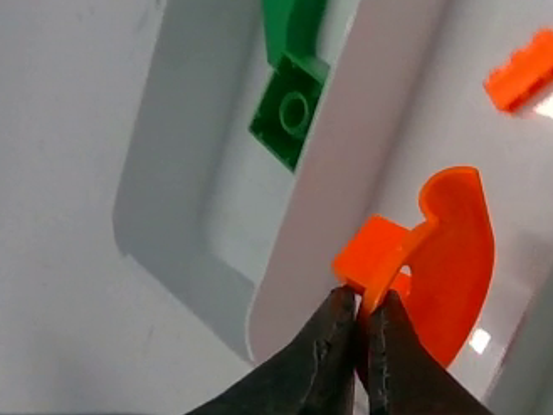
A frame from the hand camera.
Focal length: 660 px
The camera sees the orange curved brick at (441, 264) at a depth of 13.8 cm.
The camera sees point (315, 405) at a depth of 8.3 cm.
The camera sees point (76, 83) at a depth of 38.8 cm.
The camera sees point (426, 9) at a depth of 19.1 cm.
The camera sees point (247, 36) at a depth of 26.2 cm.
